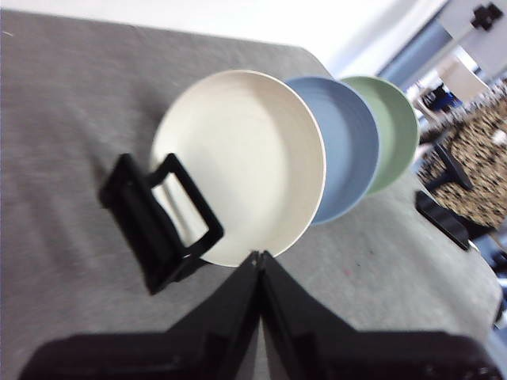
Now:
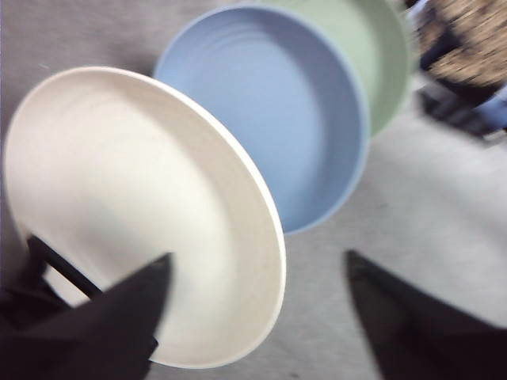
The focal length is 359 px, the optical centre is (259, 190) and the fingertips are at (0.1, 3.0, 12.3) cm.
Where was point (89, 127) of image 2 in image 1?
[223, 107]
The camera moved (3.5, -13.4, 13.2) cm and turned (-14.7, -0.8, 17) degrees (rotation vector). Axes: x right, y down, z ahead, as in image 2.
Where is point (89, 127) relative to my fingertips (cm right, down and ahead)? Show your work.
Same point in image 1: (223, 107)
Lens distortion: small
With the camera's turn undone = (223, 107) rotated by (14.7, 0.8, -17) degrees = (186, 19)
Disparity in y = 19 − 127 = -108 px
Pixels from centre = 19 − 190 = -171 px
Depth = (focal length × move down − pixels from centre × move ahead) ÷ disparity = (359 × (-13.4) − (-171) × 13.2) ÷ (-108) = (-4810.6 − (-2257.2)) ÷ (-108) = -2553.4 ÷ (-108) = 23.6 cm
Right of the camera = (x − centre x) × depth ÷ focal length = (89 − 259) × 23.6 ÷ 359 = -11.2 cm
Down from the camera = (y − centre y) × depth ÷ focal length = (127 − 190) × 23.6 ÷ 359 = -4.1 cm
Offset = (right, down, depth) − fingertips = (-11.2, -4.1, 23.6) − (0.1, 3.0, 12.3) = (-11.3, -7.1, 11.3) cm
Between the fingers? no
